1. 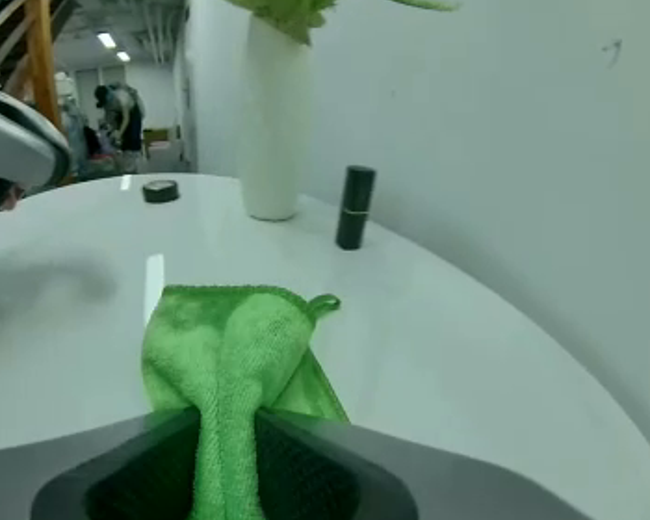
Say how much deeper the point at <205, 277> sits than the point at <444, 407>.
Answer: roughly 5.8 centimetres
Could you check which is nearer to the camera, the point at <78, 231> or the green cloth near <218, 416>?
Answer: the green cloth near <218, 416>
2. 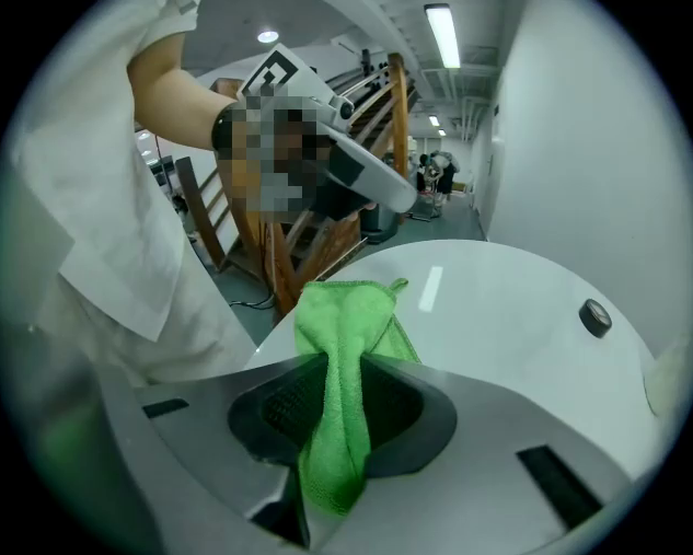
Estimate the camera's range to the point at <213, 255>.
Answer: roughly 167.1 centimetres
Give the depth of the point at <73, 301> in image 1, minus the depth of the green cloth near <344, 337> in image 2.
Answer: 4.7 centimetres
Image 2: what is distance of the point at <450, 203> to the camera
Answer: roughly 316.7 centimetres
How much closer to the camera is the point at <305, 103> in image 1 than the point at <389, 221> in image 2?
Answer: 162.6 centimetres
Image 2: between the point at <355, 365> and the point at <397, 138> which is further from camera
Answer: the point at <397, 138>
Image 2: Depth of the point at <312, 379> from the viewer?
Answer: roughly 8.1 centimetres
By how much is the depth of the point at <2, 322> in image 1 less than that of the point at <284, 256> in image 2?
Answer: 69.7 centimetres
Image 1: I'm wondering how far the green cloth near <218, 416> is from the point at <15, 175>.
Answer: roughly 16.6 centimetres
